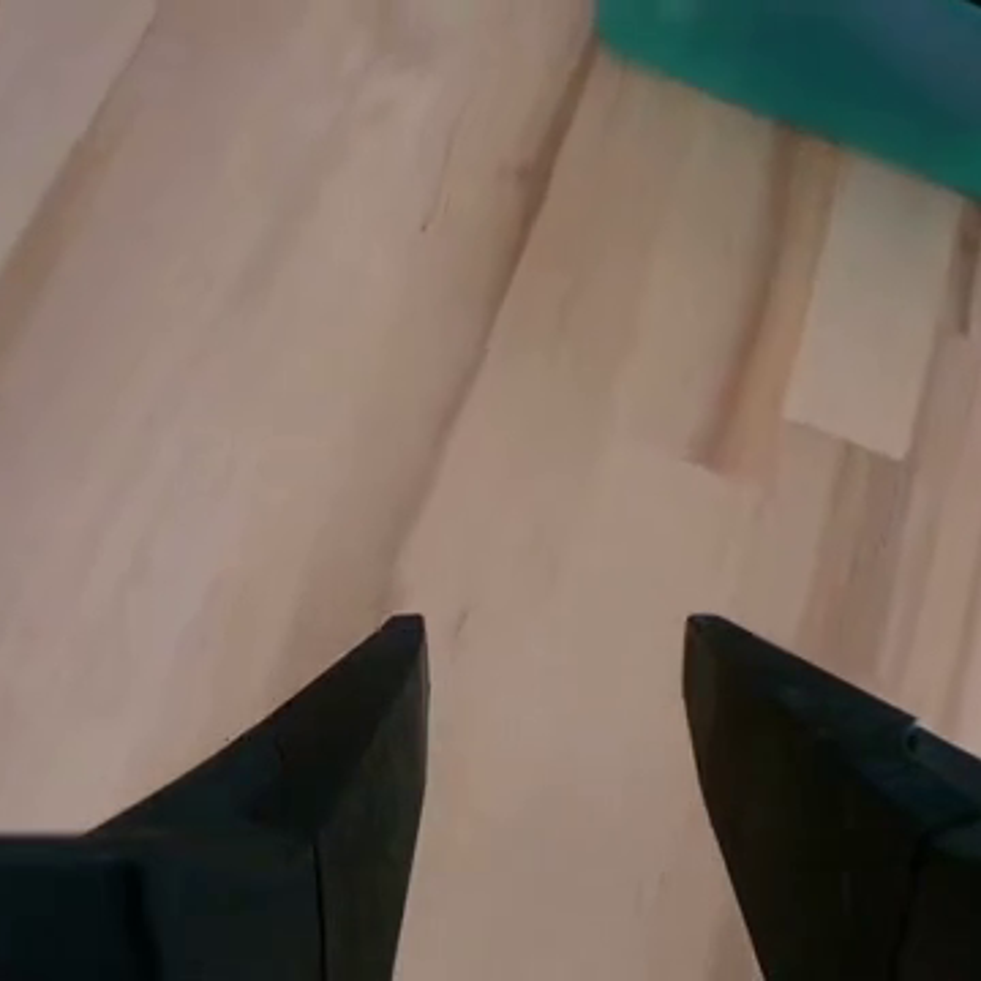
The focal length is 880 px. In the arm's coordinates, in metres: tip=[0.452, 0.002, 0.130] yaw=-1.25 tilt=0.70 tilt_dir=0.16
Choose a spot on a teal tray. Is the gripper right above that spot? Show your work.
Teal tray: at (922, 80)
Where the gripper would land: (460, 730)
Offset right in the image ~ 0.137 m
Offset up in the image ~ 0.193 m
Image right, in the arm's axes = (cos(yaw), sin(yaw)) = (cos(-1.25), sin(-1.25)) = (0.315, -0.949)
Image up, in the arm's axes = (-sin(yaw), cos(yaw)) = (0.949, 0.315)
Move = offset right * image right + offset up * image up = 0.137 * (0.315, -0.949) + 0.193 * (0.949, 0.315) = (0.226, -0.069) m
Goal = tip + move = (0.452, 0.002) + (0.226, -0.069) = (0.678, -0.067) m
Distance to move = sqrt(0.226**2 + (-0.069)**2) = 0.236 m
Lined up (within 0.02 m)? 0.236 >= 0.02, so no
